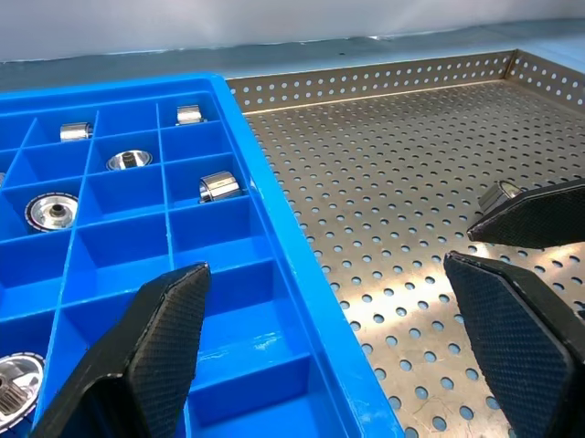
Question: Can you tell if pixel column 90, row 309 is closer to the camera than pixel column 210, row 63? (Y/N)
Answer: Y

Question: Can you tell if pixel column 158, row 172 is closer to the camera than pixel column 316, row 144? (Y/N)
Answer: Y

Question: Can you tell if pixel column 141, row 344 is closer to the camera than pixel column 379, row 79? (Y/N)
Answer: Y

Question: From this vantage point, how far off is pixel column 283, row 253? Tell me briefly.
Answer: Pixel column 283, row 253 sits about 0.164 meters away.

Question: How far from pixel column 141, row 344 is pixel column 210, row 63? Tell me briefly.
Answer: Straight line: 0.537 meters.

